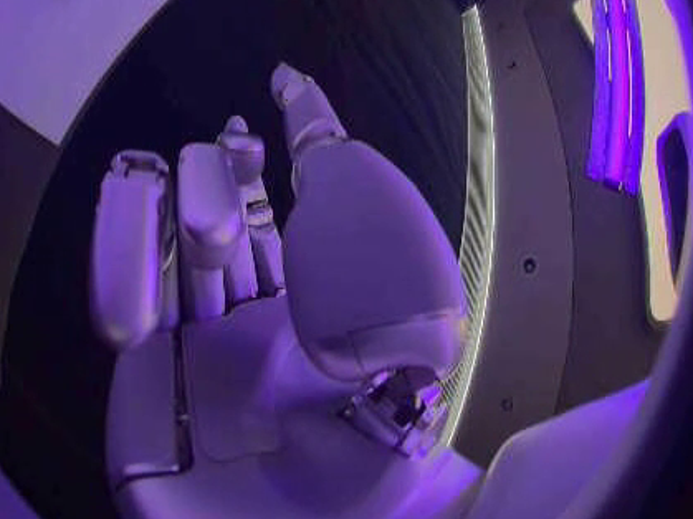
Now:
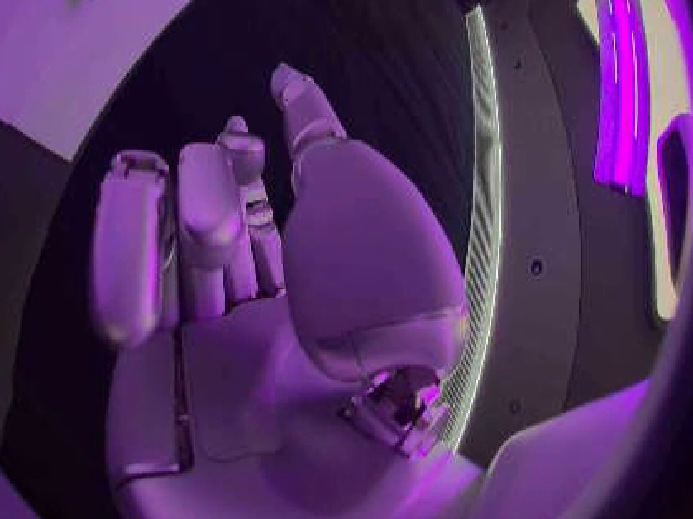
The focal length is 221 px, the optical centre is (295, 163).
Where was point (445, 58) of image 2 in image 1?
[440, 57]
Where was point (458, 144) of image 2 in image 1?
[453, 143]
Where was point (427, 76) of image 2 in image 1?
[421, 74]
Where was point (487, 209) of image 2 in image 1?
[480, 208]
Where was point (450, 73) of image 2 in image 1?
[445, 72]
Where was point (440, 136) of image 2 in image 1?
[434, 134]
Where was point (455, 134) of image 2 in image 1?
[449, 133]
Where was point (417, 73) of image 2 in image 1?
[411, 71]
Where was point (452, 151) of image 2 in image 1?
[446, 149]
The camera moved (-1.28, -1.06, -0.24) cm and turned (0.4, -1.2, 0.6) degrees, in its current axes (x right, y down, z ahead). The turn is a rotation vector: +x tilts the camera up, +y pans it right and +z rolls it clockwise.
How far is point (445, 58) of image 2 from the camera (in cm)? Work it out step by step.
In image 1: (440, 57)
Lens distortion: too large to triangulate
Estimated depth: about 131.5 cm
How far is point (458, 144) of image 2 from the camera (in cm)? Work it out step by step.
In image 1: (453, 143)
Lens distortion: too large to triangulate
Estimated depth: about 125.4 cm
